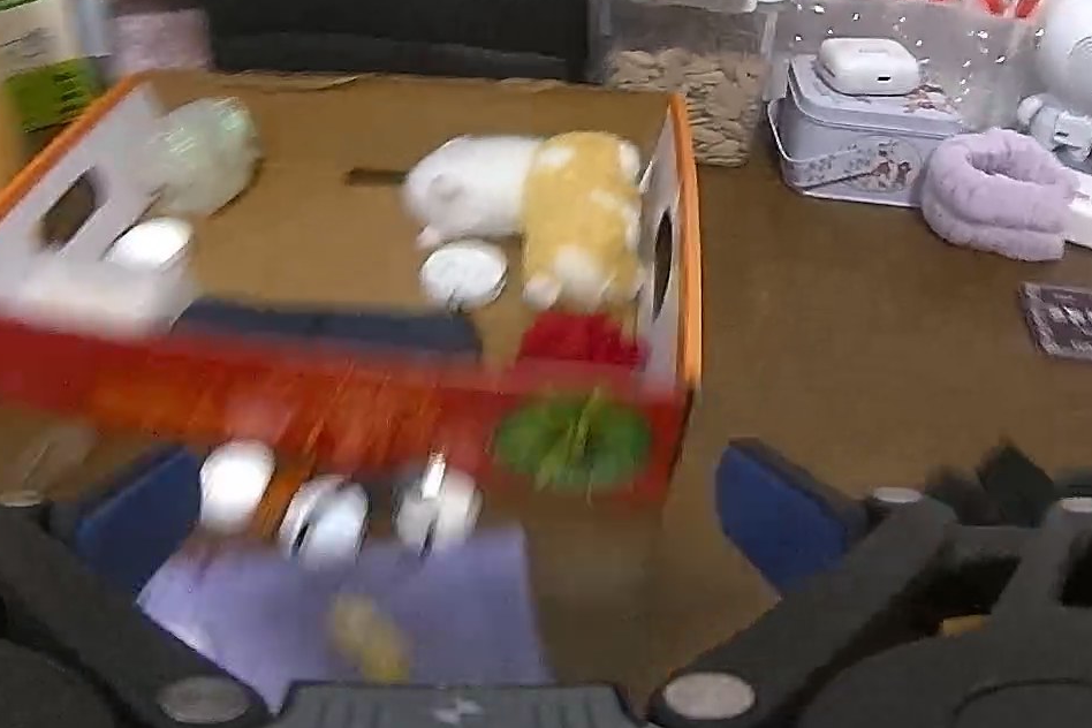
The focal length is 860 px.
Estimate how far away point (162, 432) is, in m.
0.337
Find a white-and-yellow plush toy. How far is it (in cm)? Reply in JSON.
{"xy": [535, 190], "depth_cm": 41.1}
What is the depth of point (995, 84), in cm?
48.8
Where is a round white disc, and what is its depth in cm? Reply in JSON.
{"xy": [462, 271], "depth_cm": 41.6}
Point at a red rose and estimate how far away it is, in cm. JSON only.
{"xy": [581, 340], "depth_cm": 34.1}
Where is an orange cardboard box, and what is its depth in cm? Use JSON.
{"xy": [679, 207], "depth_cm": 36.3}
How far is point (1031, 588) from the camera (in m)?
0.061
